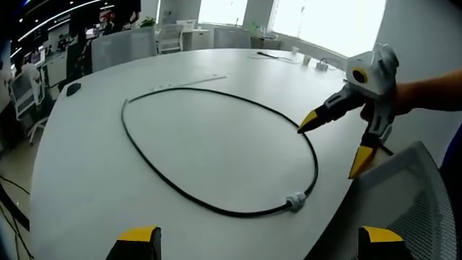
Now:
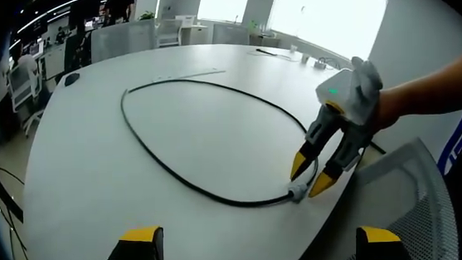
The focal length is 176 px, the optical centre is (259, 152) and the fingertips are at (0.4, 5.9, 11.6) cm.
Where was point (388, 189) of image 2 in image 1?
[390, 194]
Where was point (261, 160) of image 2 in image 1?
[261, 170]
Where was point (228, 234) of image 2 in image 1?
[227, 244]
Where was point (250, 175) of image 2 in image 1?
[249, 185]
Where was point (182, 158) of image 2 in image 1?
[181, 169]
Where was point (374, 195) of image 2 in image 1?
[376, 201]
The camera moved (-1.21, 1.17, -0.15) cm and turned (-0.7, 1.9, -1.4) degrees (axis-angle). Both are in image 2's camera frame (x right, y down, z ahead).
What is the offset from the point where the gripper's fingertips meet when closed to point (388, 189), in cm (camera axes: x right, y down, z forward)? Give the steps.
Same point in image 1: (390, 194)
Lens distortion: too large to triangulate
Depth ≈ 25.0 cm
Right of the camera ≈ 23.5 cm
Down from the camera ≈ 6.8 cm
Offset = (right, down, depth) − fingertips = (23.5, 6.8, 25.0) − (0.4, 5.9, 11.6) = (23.1, 0.9, 13.4) cm
Between the fingers? no
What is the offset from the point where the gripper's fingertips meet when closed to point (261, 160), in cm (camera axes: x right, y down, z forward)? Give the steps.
Same point in image 1: (261, 170)
Lens distortion: small
With the camera's turn undone = (261, 170) rotated by (0.7, -1.9, 1.4) degrees = (255, 168)
Shift in y = 168 − 160 = 8 px, too small to triangulate
Depth ≈ 31.8 cm
Right of the camera = (x − centre x) × depth / focal length = (261 − 259) × 31.8 / 176 = 0.4 cm
Down from the camera = (y − centre y) × depth / focal length = (160 − 152) × 31.8 / 176 = 1.4 cm
Offset = (right, down, depth) − fingertips = (0.4, 1.4, 31.8) − (0.4, 5.9, 11.6) = (0.0, -4.5, 20.2) cm
Between the fingers? no
